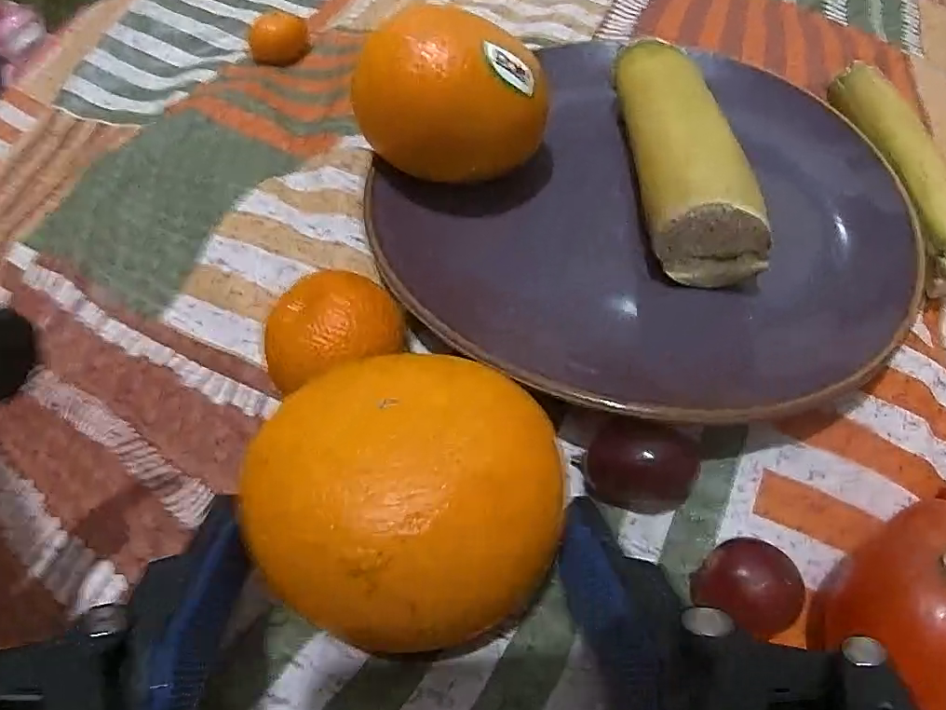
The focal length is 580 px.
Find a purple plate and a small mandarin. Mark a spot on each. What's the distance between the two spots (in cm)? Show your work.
Purple plate: pixel (773, 328), depth ≈ 13.7 cm
Small mandarin: pixel (333, 328), depth ≈ 13.5 cm
Difference across the image ≈ 12.0 cm
Depth difference = 13.7 - 13.5 = 0.2 cm
Distance = √(difference across the image² + depth difference²) = √(12.0² + 0.2²) = 12.0 cm
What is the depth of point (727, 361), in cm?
13.3
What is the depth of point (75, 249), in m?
0.20
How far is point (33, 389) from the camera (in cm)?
17.4
